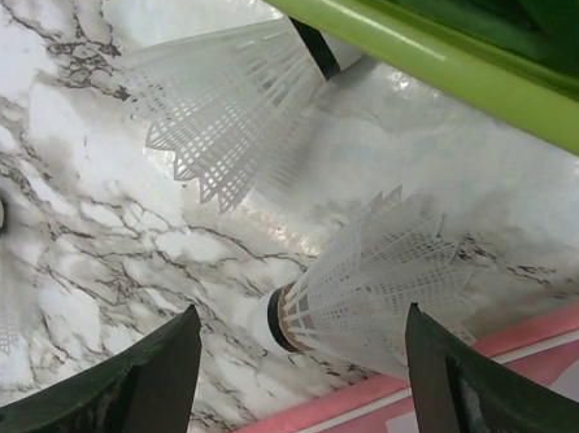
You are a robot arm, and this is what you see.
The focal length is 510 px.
<question>Tell me the distance from the viewpoint to pixel <435, 55>. (Unit: centimeters) Round it. Reply in plain English.</question>
<answer>It's roughly 10 cm from the lens.</answer>
<question>Tell me the distance from the viewpoint to pixel <309, 217>. (Unit: centimeters) Round it. Reply in plain English.</question>
<answer>It's roughly 20 cm from the lens.</answer>
<question>Tell me the distance from the viewpoint to pixel <349, 130>. (Unit: centimeters) Round it. Reply in plain English.</question>
<answer>It's roughly 19 cm from the lens.</answer>
<question>Tell me the distance from the viewpoint to pixel <547, 263>. (Unit: centimeters) Round it. Reply in plain English.</question>
<answer>It's roughly 17 cm from the lens.</answer>
<question>Tell me the distance from the viewpoint to pixel <335, 388>. (Unit: centimeters) Round it. Reply in plain English.</question>
<answer>It's roughly 21 cm from the lens.</answer>
<question>Tell me the distance from the viewpoint to pixel <70, 279>. (Unit: centimeters) Round it. Reply in plain English.</question>
<answer>It's roughly 26 cm from the lens.</answer>
<question>How far into the scene is pixel <465, 263>, counting from the camera? (Unit: centimeters) Round it. Reply in plain English.</question>
<answer>I'd say 18 cm.</answer>
<question>Can you estimate how far pixel <465, 263> is from pixel <349, 130>? (Unit: centimeters) Round it. Reply in plain English.</question>
<answer>Roughly 6 cm in a straight line.</answer>
